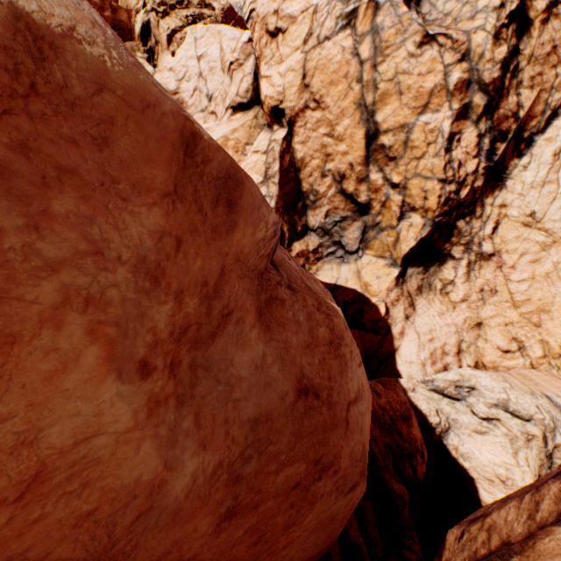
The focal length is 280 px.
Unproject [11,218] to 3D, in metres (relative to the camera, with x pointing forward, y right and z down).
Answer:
(1.16, -1.11, -0.25)

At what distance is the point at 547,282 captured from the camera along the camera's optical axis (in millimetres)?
16828

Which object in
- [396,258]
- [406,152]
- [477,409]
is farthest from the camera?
[396,258]

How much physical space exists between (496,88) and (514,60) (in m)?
1.74

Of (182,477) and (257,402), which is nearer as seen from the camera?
(182,477)

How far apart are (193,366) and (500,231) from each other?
20964 mm

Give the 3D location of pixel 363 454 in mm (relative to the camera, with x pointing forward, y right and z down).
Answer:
(4477, 1322, 2777)

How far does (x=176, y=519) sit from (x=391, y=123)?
1928 cm

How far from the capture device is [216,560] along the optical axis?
107 inches

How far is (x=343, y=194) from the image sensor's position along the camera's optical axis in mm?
19500

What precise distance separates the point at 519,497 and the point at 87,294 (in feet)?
26.8

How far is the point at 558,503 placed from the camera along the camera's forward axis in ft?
15.2

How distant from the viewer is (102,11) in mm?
41844

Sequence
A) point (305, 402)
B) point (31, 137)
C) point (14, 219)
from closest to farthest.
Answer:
point (14, 219) → point (31, 137) → point (305, 402)

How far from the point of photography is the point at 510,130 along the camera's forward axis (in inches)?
619

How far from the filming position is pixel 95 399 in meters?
1.47

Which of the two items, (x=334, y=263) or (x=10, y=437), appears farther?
(x=334, y=263)

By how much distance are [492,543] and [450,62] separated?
766 inches

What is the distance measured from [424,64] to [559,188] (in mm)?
10768

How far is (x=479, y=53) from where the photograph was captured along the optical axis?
46.9ft

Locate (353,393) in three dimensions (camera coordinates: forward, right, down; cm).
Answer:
(480, 125, 193)

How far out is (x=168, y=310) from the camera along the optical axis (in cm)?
206

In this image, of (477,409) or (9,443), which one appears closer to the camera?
(9,443)
